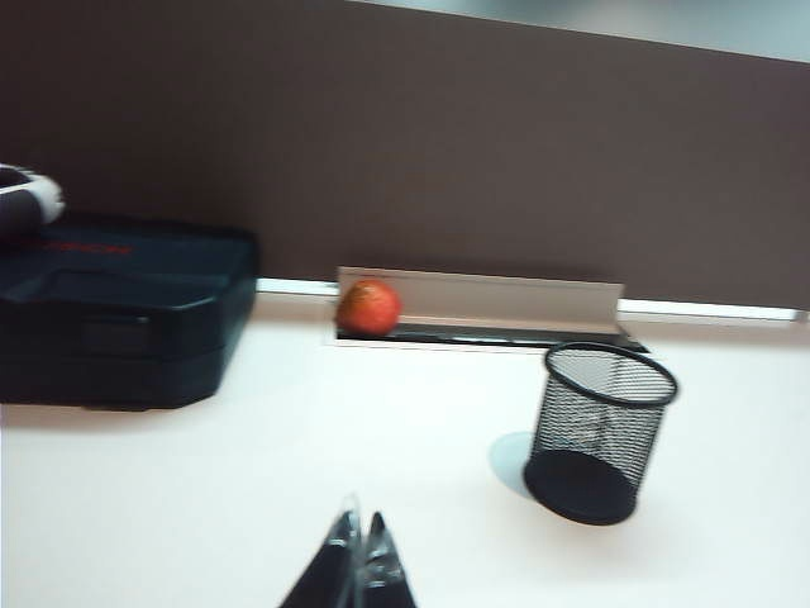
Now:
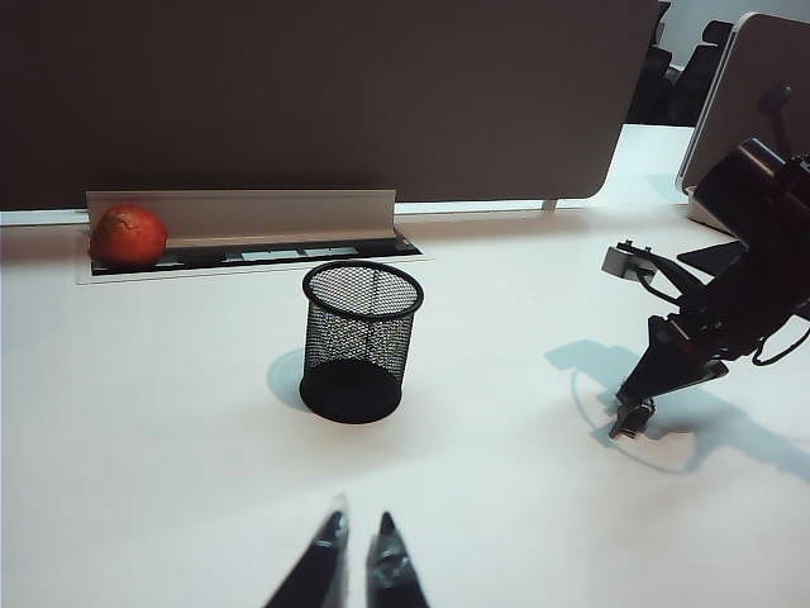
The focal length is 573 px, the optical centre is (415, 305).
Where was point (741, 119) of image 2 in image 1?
out of view
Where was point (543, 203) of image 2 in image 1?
[794, 313]
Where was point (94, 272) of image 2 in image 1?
[338, 337]
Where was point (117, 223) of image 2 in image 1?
[361, 294]
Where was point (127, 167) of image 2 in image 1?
[375, 248]
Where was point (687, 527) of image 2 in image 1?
out of view
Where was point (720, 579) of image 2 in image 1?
out of view
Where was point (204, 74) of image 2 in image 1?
[452, 169]
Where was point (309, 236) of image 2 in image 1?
[531, 324]
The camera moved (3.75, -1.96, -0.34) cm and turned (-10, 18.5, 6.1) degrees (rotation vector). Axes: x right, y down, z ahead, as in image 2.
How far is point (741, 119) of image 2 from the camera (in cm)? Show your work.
In image 1: out of view, so can't triangulate
Estimated depth ≈ 106.8 cm
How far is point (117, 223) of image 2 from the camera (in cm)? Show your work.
In image 1: (361, 294)
Lens distortion: small
Corrected for the turn = (361, 294) rotated by (10, -18.5, -6.1) degrees = (151, 203)
Shift in x = 151 - 117 = 34 px
Pixels from centre = 151 - 415 = -264 px
Depth = (focal length × move right - pixels from centre × move ahead) / shift = (573 × 3.75 - (-264) × (-0.34)) / 34 = (2148.75 - 89.76) / 34 = 2058.99 / 34 = 60.6 cm
